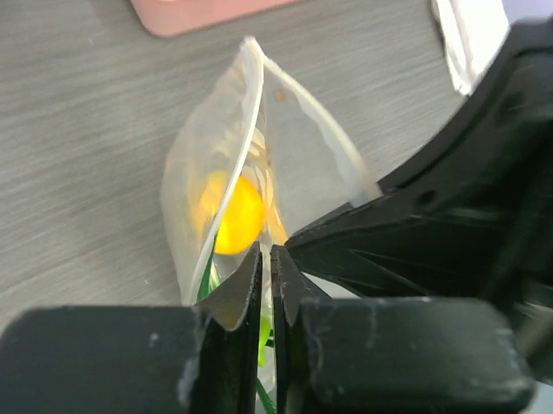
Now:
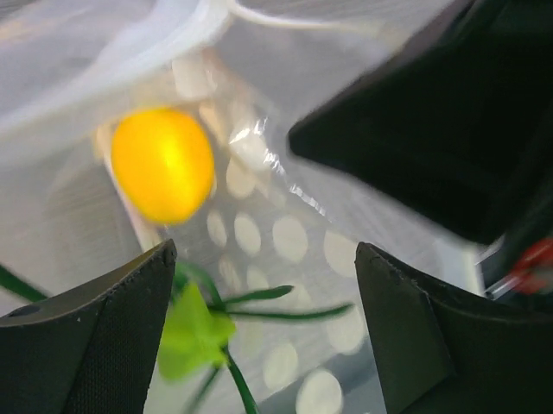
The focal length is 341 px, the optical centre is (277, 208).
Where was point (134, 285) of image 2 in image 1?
on the gripper
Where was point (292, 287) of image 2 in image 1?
hidden
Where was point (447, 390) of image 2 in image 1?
on the gripper
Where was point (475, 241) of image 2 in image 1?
on the gripper
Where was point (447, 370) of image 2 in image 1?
on the gripper
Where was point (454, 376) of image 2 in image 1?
on the gripper
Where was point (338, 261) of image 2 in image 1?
hidden
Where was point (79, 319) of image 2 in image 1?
on the gripper
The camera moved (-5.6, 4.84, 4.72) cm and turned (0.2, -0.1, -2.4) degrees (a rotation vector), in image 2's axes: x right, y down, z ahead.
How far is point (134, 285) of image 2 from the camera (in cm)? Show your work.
Match in image 1: it moves with the camera, so can't triangulate
Depth ≈ 10.5 cm
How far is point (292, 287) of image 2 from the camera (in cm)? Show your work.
Match in image 1: hidden, so can't triangulate
Depth ≈ 33.8 cm
